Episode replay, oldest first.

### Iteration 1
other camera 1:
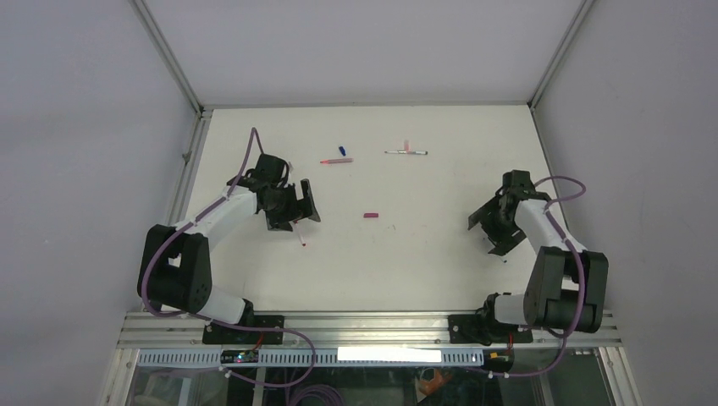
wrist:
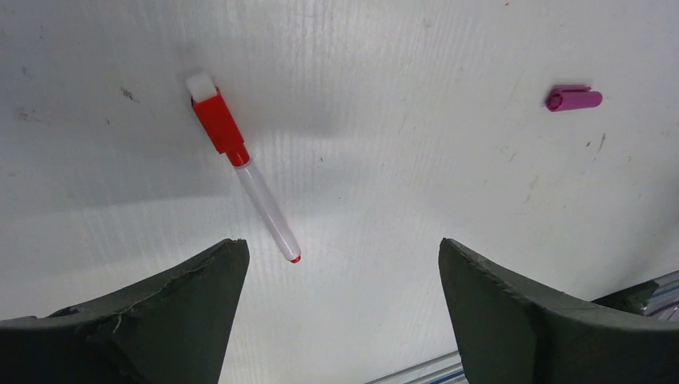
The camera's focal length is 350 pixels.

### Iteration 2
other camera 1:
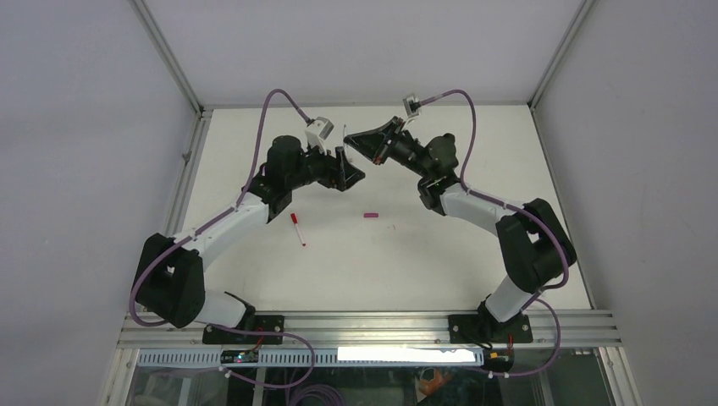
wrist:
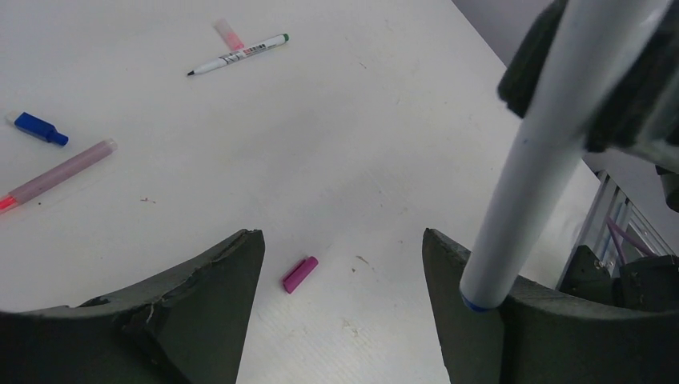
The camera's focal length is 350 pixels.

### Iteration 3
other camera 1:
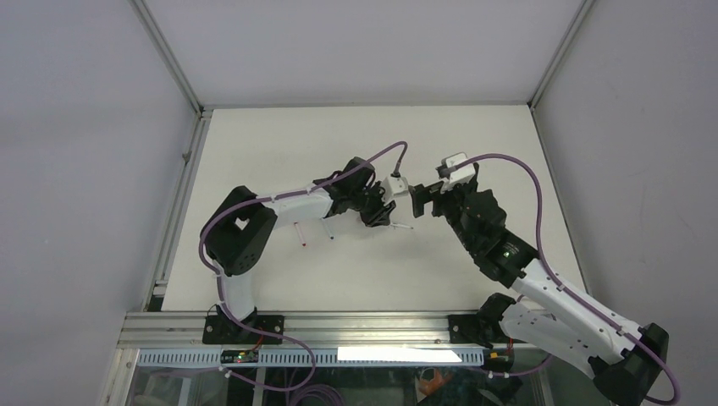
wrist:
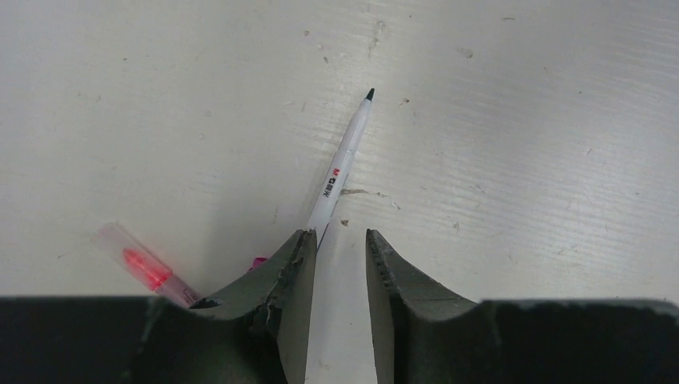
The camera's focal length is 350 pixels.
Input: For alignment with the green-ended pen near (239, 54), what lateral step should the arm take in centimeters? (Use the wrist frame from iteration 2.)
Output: It's 11.7 cm left.
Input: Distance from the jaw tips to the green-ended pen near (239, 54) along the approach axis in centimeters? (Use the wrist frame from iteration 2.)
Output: 28.3 cm.
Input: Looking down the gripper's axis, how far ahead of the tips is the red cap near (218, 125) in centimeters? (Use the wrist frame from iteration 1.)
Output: Around 3.0 cm to go.
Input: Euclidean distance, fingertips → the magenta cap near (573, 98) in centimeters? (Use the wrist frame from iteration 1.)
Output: Looks like 18.1 cm.
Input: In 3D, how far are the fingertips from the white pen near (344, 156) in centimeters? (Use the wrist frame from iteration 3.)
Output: 5.0 cm away.
